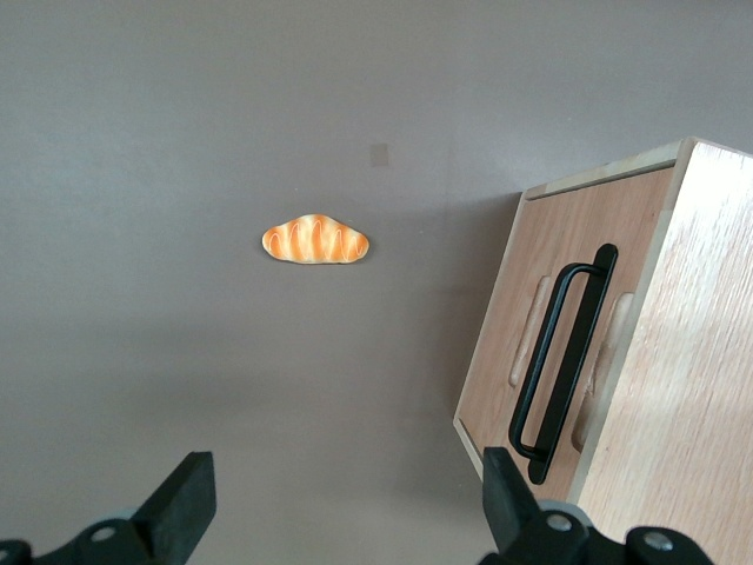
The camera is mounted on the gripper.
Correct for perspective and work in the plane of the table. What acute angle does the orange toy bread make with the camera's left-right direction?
0 deg

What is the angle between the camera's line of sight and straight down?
5 deg

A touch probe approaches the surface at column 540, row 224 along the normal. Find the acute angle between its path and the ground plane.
0 deg

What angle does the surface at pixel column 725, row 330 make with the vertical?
89 deg

